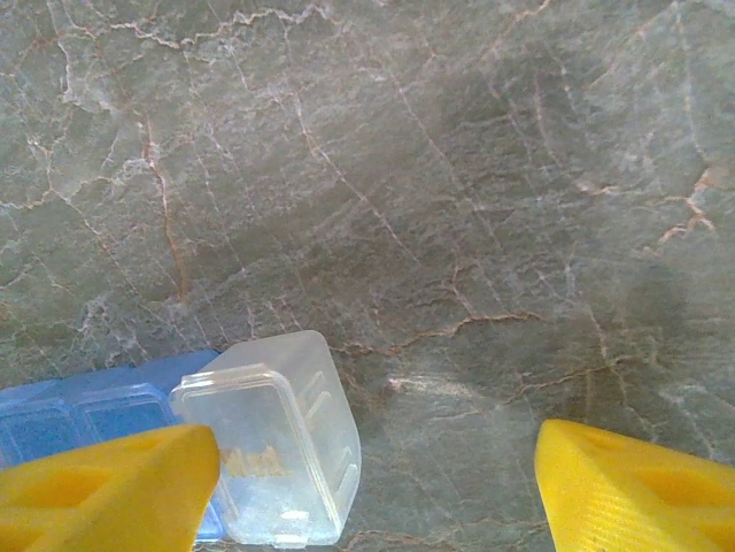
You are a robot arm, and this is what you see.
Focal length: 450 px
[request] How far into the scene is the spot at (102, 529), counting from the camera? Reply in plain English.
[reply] The camera sees the spot at (102, 529) at a depth of 5.8cm.
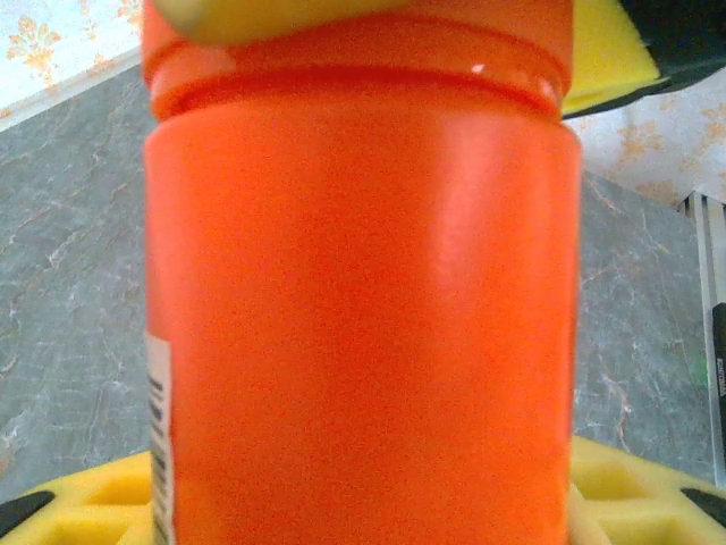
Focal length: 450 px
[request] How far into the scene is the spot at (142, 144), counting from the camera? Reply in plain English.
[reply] The camera sees the spot at (142, 144) at a depth of 45.4cm.
